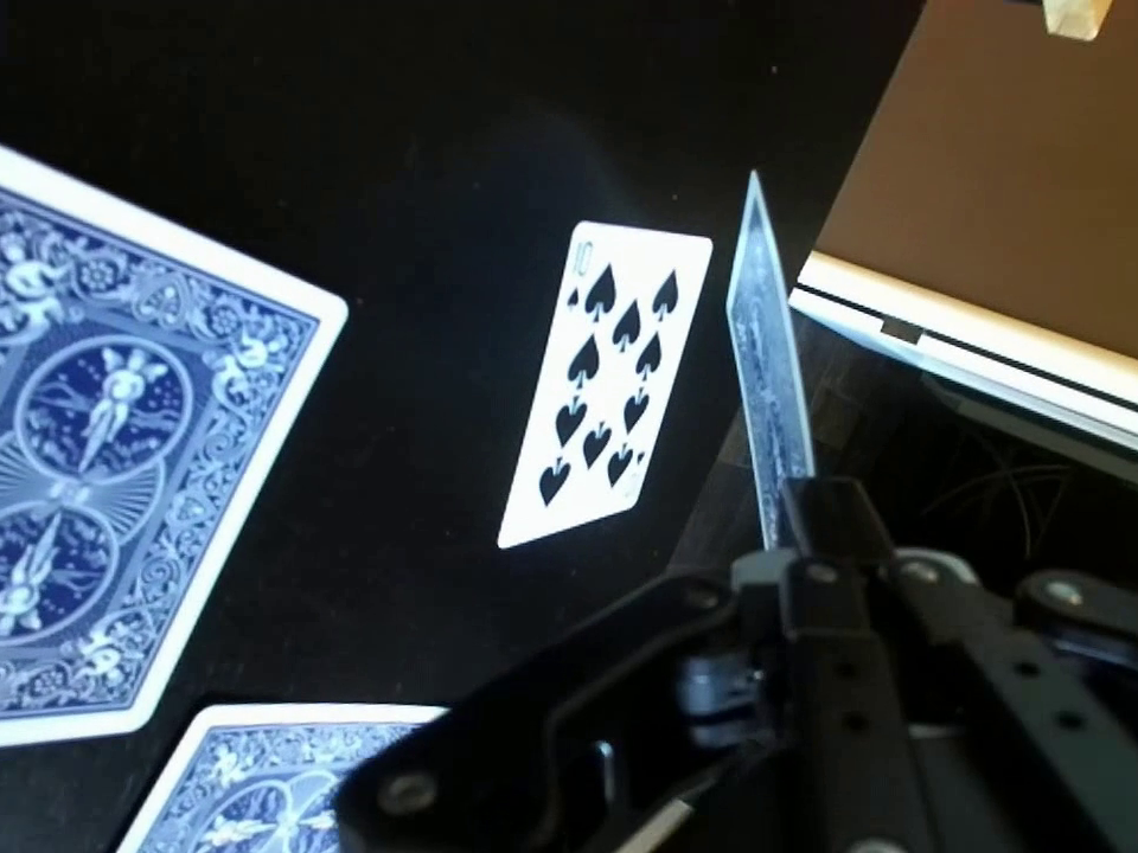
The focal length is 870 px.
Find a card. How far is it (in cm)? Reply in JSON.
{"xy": [632, 280], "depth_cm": 23.9}
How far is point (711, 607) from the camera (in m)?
0.117
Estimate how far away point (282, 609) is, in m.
0.183
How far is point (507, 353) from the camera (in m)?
0.209
